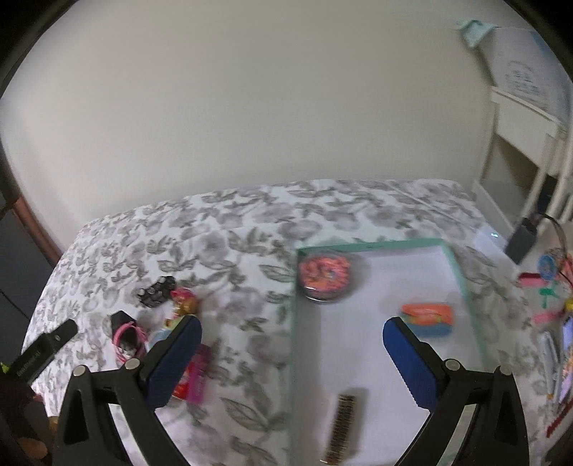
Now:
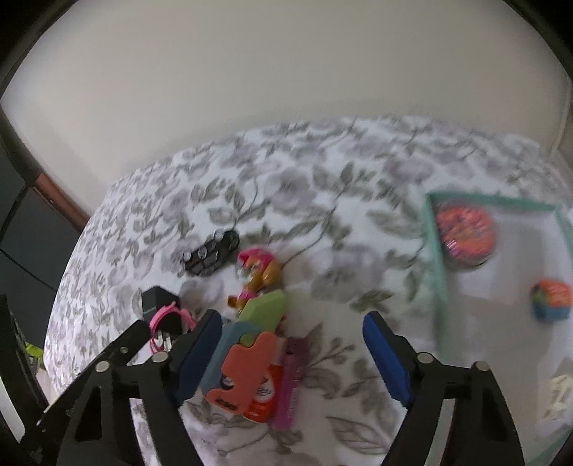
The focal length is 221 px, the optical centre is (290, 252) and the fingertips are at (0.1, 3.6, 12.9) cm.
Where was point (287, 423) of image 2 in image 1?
[196, 400]
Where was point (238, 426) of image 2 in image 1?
[169, 405]
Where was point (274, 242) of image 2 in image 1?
[198, 285]
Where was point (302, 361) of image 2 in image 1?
[205, 359]
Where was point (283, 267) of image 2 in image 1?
[199, 302]
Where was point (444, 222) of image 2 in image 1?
[305, 270]
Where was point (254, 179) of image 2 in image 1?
[190, 238]
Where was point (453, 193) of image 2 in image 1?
[328, 245]
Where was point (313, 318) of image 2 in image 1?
[216, 334]
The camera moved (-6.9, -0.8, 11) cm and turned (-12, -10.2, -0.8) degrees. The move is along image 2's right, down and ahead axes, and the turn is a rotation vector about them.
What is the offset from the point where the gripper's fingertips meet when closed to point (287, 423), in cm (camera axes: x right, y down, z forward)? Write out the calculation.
In image 1: (196, 400)
Lens distortion: too large to triangulate
Depth ~ 13.0 cm
Right of the camera ~ -0.2 cm
Down from the camera ~ 12.9 cm
Offset = (right, down, depth) - fingertips = (-0.2, 12.9, 13.0) - (0.1, 3.6, 12.9) = (-0.3, 9.3, 0.1) cm
Between the fingers? no
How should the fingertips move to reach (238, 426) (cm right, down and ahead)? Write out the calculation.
In image 1: (169, 405)
Lens distortion: too large to triangulate
Depth ~ 14.5 cm
Right of the camera ~ -4.6 cm
Down from the camera ~ 15.2 cm
Offset = (right, down, depth) - fingertips = (-4.6, 15.2, 14.5) - (0.1, 3.6, 12.9) = (-4.7, 11.6, 1.6) cm
Between the fingers? no
